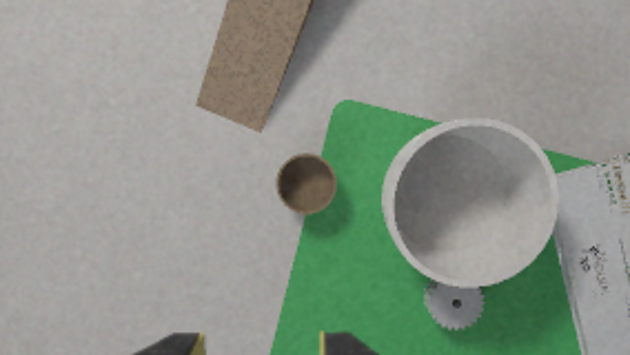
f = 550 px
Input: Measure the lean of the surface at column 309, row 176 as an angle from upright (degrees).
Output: 90
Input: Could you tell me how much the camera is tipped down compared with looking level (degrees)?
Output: 86
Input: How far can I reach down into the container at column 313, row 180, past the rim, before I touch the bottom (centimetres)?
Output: 1.9
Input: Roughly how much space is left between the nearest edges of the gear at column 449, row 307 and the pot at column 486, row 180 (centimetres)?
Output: 0.7
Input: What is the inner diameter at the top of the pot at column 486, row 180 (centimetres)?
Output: 9.8
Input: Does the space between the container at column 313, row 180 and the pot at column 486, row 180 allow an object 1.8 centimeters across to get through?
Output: yes
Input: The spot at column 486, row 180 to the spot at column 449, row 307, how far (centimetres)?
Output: 9.7
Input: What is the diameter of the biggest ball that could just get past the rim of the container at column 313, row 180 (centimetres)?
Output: 3.9
